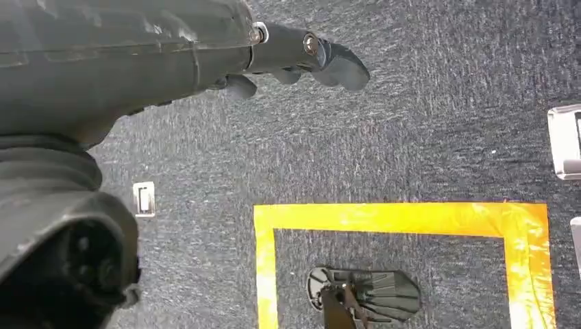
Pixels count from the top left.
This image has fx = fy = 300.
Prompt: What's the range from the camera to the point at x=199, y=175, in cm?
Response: 87.2 cm

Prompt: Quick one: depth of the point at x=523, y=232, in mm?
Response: 460 mm

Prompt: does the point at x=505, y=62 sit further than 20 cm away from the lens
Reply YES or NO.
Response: YES

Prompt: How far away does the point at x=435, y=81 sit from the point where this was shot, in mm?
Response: 535 mm

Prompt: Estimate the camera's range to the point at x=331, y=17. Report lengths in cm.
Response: 64.6 cm

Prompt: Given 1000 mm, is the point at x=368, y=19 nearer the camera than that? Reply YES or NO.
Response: YES

